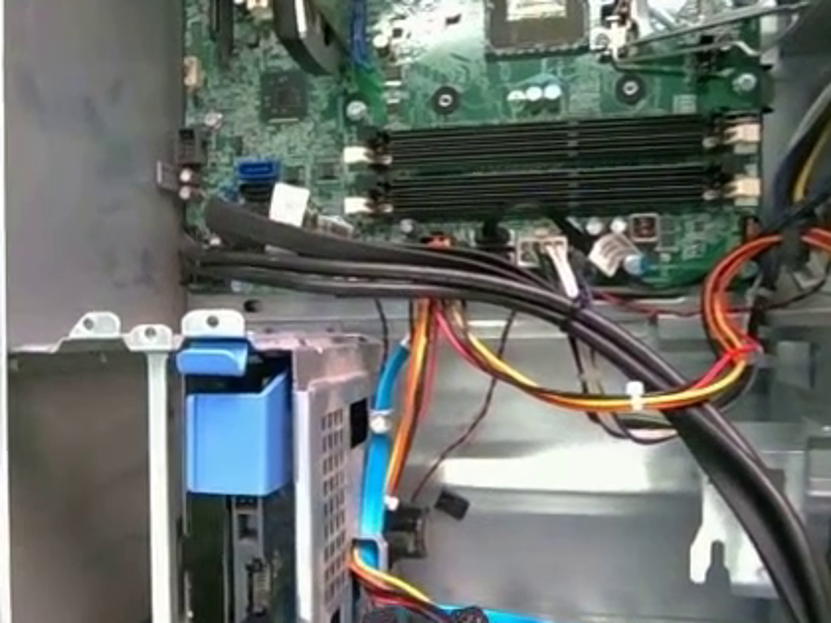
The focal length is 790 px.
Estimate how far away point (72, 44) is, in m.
0.279
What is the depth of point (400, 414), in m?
0.280
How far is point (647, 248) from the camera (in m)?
0.312
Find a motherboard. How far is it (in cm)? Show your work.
Pixel: (481, 48)
Edge pixels: (187, 47), (766, 70)
Span in pixels = √((766 - 187)² + (70 - 47)²) = 579 px
Physical span ≈ 24.5 cm
Depth = focal length × physical span / span in pixels = 790 × 24.5 / 579 = 33.4 cm
